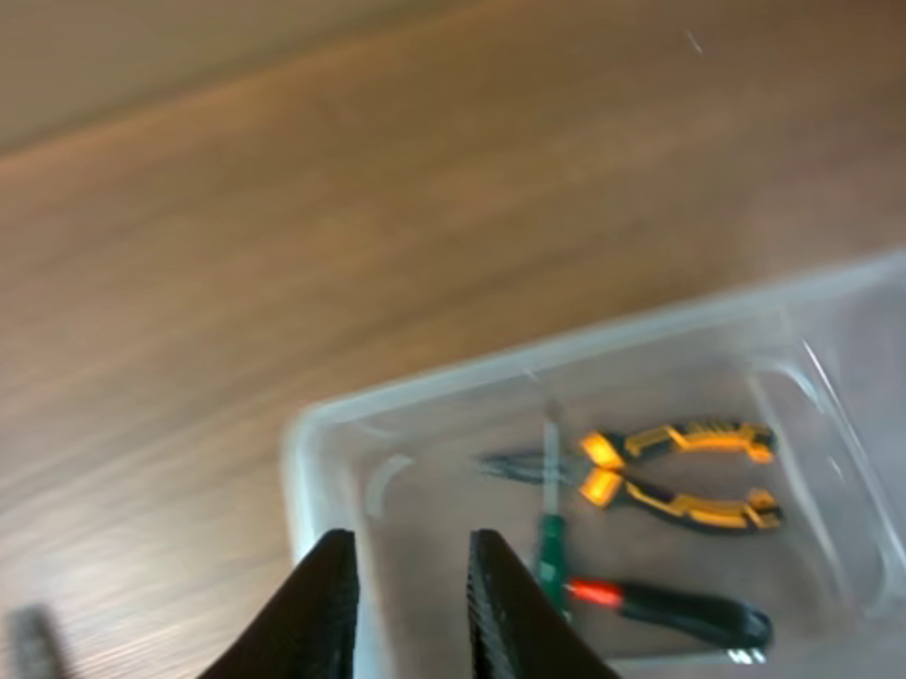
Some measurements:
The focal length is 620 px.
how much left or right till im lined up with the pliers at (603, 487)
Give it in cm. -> Best guess: 10.4 cm to the right.
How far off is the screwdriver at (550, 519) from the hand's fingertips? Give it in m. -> Approximately 0.269 m.
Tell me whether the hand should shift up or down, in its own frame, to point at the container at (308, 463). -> In the gripper's frame, pointing straight at the container at (308, 463) requires the gripper to move down.
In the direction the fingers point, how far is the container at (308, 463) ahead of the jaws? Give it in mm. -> About 145 mm, forward only.
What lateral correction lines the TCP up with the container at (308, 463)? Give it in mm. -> Looks like 47 mm to the left.
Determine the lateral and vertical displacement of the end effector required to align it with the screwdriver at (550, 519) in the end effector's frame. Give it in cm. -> You'd move 7.4 cm to the right and 17.0 cm down.
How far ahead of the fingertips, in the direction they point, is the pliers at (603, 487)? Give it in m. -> 0.203 m more.
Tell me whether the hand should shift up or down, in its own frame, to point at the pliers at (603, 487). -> To aim directly at the pliers at (603, 487), the end effector must shift, in its own frame, down.
